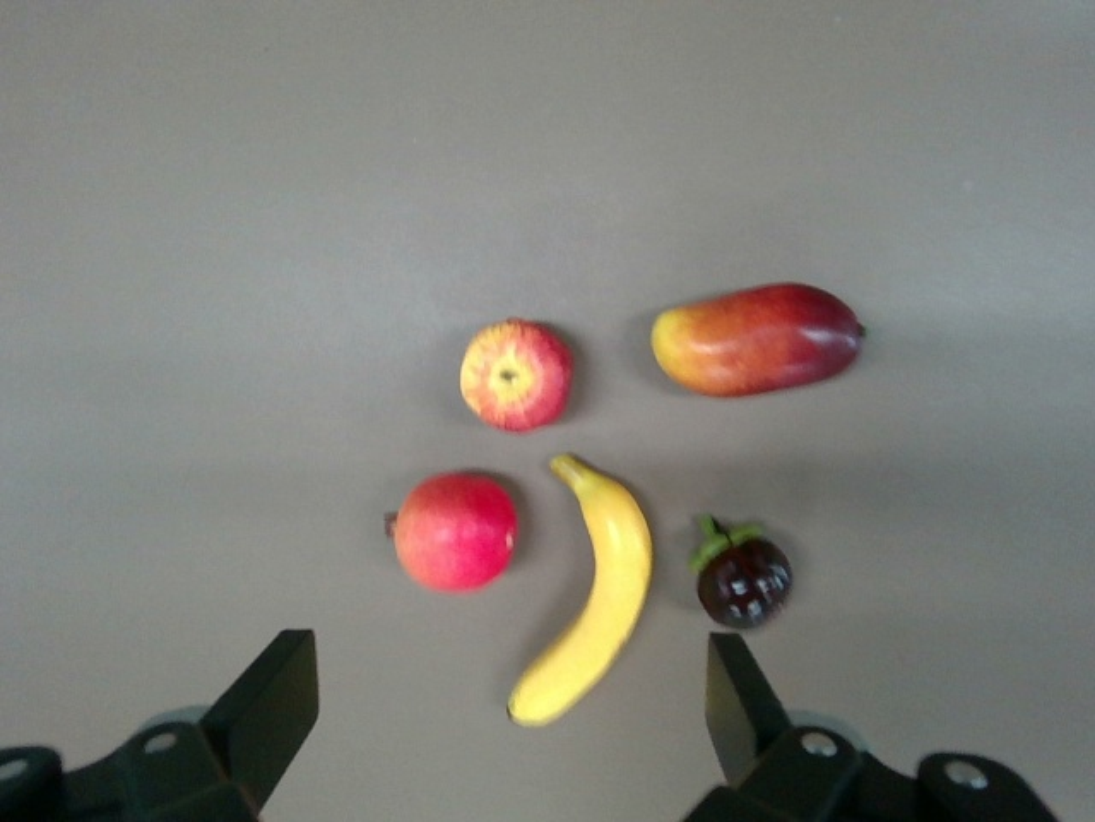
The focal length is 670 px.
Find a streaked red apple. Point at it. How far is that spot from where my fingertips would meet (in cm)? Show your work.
Where the fingertips would meet: pixel (511, 669), depth ≈ 16.4 cm
Streaked red apple: pixel (517, 375), depth ≈ 39.4 cm
Forward = object depth - fingertip depth = 39.4 - 16.4 = 23.0 cm
Right of the fingertips ≈ -1.1 cm
Down from the fingertips ≈ -8.7 cm
Straight-line distance = √(forward² + right² + down²) = √(23.0² + (-1.1)² + (-8.7)²) = 24.6 cm
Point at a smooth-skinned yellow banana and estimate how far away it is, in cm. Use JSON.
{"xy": [599, 600], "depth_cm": 43.6}
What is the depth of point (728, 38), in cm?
41.0
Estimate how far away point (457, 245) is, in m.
0.450
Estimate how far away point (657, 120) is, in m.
0.422
